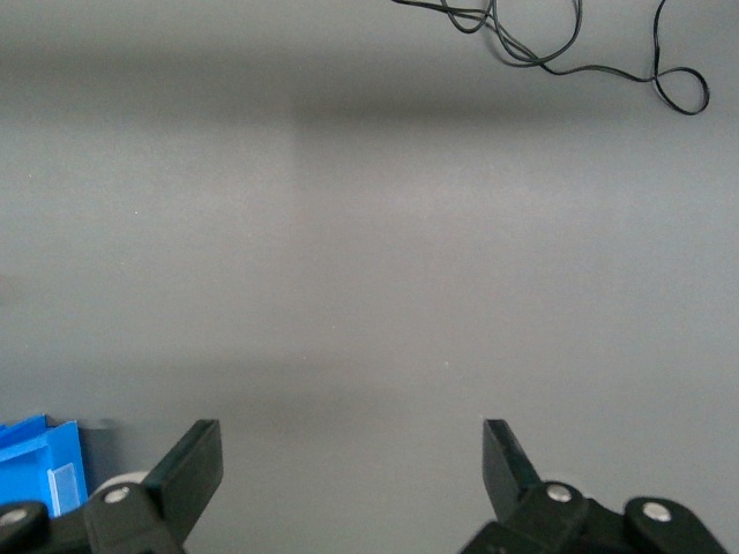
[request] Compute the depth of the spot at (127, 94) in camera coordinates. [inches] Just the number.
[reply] 22.7
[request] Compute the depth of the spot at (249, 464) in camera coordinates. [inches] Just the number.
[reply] 24.3
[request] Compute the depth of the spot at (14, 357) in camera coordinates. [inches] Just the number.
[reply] 24.0
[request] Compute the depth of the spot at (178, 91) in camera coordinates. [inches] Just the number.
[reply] 22.7
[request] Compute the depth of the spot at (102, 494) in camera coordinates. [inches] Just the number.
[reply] 4.3
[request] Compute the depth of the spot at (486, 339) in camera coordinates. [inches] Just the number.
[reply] 23.5
